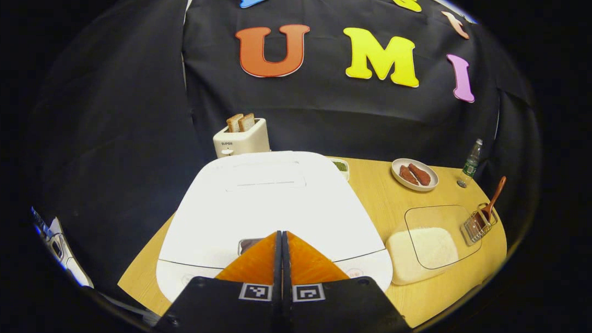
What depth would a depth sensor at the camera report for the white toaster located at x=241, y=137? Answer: 18.2 inches
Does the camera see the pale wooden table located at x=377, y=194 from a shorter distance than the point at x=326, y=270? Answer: No
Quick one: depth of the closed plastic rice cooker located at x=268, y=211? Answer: 7.8 inches
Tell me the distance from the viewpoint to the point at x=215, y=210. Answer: 7.6 inches
